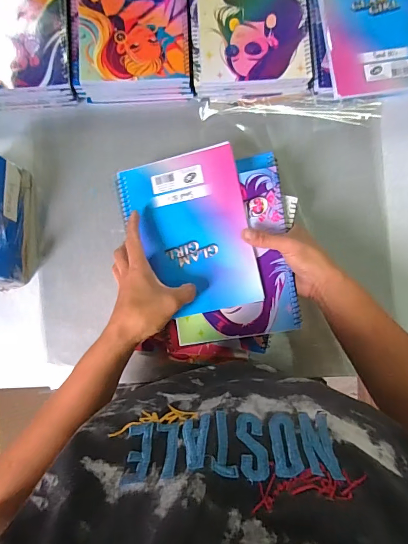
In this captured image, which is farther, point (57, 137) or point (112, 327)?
point (57, 137)

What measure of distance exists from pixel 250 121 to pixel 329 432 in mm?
439

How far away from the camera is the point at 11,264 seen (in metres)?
0.445

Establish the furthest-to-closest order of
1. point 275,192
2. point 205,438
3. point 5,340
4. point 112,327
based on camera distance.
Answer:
point 5,340 → point 275,192 → point 112,327 → point 205,438

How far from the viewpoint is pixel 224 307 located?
0.430 metres

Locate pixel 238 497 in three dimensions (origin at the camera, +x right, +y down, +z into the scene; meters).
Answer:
(0.019, 0.124, 0.189)

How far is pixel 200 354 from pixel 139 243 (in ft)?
0.530

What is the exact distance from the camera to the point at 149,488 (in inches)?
7.43

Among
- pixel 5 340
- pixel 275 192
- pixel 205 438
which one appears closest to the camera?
pixel 205 438

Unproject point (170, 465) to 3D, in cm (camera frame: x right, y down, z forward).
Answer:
(-2.0, 11.5, 20.2)

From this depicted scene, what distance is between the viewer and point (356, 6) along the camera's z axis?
0.502 m

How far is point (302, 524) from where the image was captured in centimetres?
17.1

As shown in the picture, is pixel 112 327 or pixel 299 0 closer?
pixel 112 327

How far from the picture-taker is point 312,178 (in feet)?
1.695

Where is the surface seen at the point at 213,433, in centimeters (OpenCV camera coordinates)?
(0.6, 10.3, 22.0)

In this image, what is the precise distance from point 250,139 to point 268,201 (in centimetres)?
14.3

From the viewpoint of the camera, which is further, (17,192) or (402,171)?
(402,171)

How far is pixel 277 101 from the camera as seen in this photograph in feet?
1.691

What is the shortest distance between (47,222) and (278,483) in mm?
439

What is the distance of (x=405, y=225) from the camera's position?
0.504 meters

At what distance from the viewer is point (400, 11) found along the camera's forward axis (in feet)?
1.655

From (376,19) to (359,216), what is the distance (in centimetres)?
26.3

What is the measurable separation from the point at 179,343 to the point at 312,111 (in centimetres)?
37.8
